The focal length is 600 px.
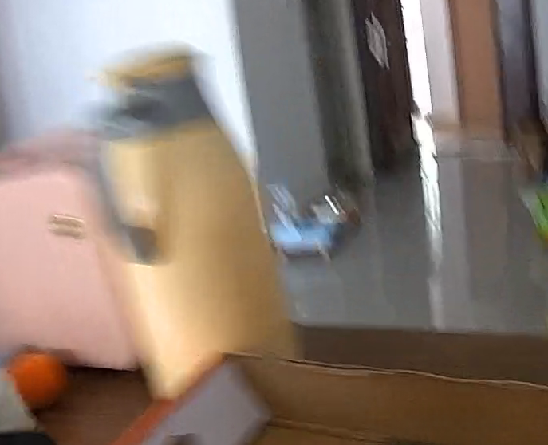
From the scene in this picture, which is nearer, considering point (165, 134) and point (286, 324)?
point (165, 134)

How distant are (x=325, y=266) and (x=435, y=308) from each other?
738mm

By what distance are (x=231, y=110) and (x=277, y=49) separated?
1.716 ft

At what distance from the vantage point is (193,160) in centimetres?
46.5

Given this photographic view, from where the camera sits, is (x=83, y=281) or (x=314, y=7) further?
(x=314, y=7)

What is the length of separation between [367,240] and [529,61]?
7.346ft

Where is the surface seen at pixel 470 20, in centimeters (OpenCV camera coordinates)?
(150.0, -170.0, 446.2)

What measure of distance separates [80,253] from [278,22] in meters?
2.887

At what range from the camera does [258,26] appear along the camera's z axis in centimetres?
302.2

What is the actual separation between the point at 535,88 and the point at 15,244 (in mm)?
4385

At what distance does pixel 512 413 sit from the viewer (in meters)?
0.358

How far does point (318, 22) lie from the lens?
373.1 cm

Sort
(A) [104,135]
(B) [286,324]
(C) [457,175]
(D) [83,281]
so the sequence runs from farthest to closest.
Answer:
(C) [457,175], (D) [83,281], (B) [286,324], (A) [104,135]

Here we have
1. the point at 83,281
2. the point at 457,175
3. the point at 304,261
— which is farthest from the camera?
the point at 457,175

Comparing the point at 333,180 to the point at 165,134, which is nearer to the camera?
the point at 165,134

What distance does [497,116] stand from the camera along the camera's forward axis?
4.584m

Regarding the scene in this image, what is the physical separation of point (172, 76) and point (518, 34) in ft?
14.385

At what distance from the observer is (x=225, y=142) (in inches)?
19.30

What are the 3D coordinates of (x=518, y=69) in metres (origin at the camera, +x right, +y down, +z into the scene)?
(1.822, -1.256, 4.255)

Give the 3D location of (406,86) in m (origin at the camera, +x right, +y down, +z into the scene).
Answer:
(0.987, -1.081, 4.479)

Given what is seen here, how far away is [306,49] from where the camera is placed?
3.527 m

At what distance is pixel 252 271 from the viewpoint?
0.495 metres

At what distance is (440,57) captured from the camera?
15.319 ft
